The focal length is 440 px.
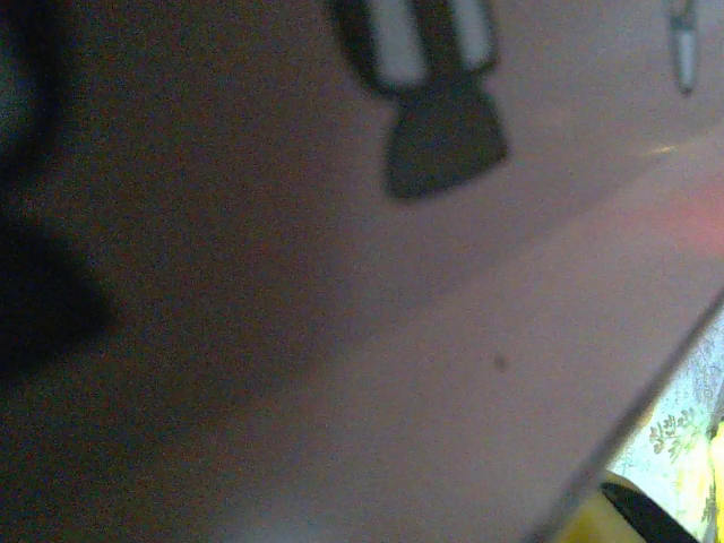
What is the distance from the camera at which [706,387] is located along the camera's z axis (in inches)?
13.12

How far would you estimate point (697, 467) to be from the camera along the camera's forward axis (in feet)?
1.105

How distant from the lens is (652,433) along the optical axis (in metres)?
0.270

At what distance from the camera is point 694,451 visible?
1.079ft
